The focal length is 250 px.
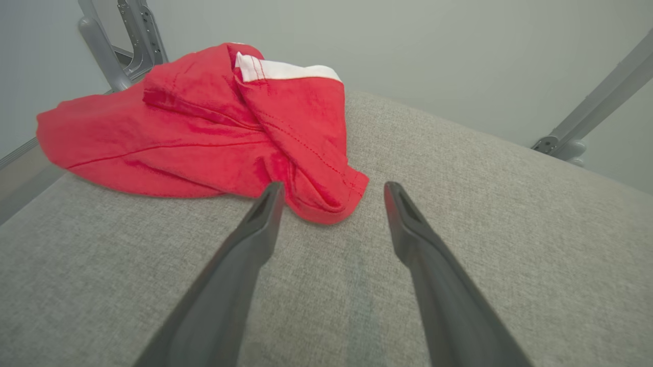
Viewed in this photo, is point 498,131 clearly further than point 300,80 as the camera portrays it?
Yes

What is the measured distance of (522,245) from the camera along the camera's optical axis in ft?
0.532

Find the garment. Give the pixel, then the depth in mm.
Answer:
[204, 127], 161 mm

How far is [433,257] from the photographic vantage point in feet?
0.230

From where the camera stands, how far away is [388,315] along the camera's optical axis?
0.123 m

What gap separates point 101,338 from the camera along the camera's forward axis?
0.104 m

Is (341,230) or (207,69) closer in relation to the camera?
(341,230)

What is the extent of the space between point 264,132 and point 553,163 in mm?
276

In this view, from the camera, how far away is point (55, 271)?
0.122 m

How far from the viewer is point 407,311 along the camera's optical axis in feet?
0.412

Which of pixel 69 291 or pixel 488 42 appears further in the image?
pixel 488 42

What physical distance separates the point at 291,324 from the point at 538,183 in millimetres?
233

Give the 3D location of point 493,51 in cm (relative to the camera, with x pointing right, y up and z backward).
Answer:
(28.5, 21.3, -41.9)

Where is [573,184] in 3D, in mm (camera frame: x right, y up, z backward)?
(227, -9, -222)

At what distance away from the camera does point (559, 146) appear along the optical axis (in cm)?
49.3

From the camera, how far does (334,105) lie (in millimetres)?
191

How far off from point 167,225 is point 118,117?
81mm

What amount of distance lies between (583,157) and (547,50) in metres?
0.264
